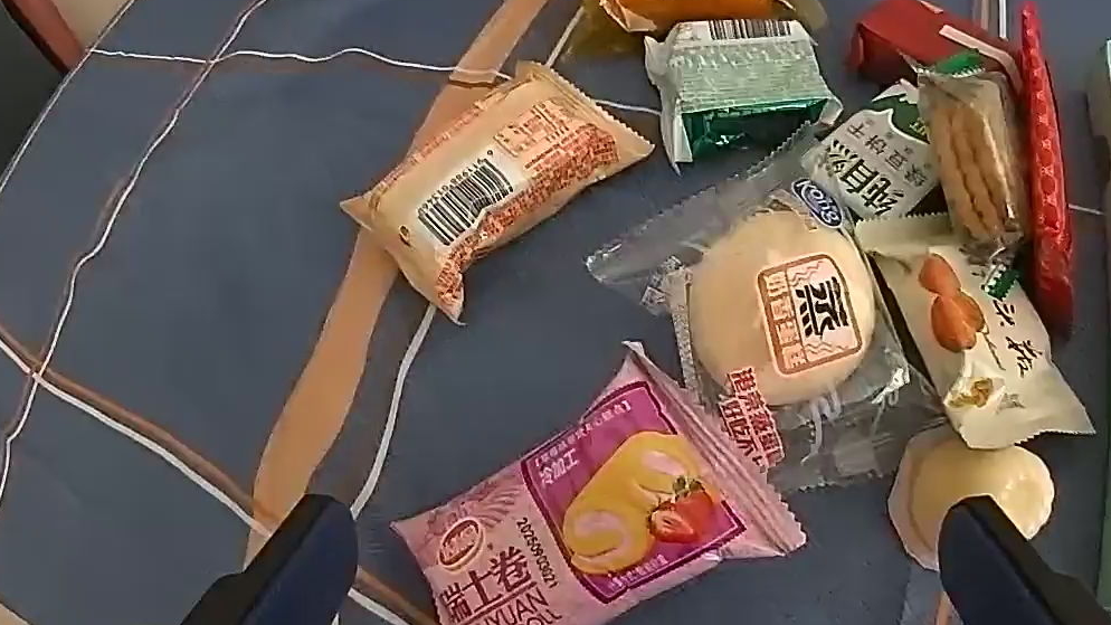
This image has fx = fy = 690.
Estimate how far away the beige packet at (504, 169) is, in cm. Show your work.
Real span ~ 9.3 cm
Edges: (397, 264), (588, 97)
Span in pixels = sqrt((588 - 397)**2 + (264 - 97)**2) = 254 px
Distance = focal length * real span / span in pixels = 690 * 9.3 / 254 = 25.3 cm
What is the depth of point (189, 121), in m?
0.320
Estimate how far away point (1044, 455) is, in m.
0.194
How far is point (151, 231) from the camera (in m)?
0.285
